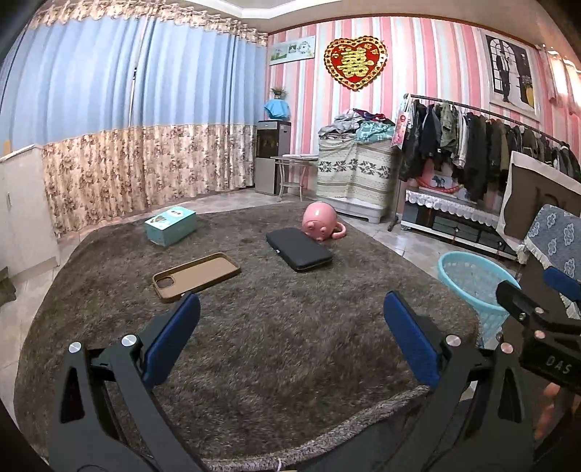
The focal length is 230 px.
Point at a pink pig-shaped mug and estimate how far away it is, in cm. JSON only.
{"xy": [321, 222], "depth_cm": 47.8}
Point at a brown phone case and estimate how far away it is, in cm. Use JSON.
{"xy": [196, 277], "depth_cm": 34.4}
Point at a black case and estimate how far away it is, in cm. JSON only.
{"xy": [299, 249], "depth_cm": 42.6}
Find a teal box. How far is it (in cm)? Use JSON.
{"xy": [171, 225], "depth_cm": 42.8}
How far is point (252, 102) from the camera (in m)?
2.769
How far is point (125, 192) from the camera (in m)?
1.845
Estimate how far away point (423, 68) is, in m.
1.639
